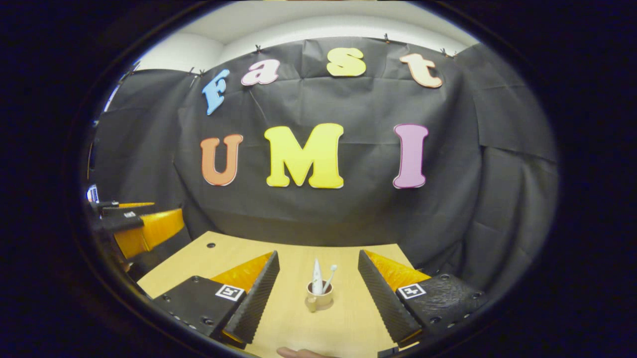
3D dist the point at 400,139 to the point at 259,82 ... 0.80 metres
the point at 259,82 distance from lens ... 0.67 metres
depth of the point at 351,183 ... 0.67 metres
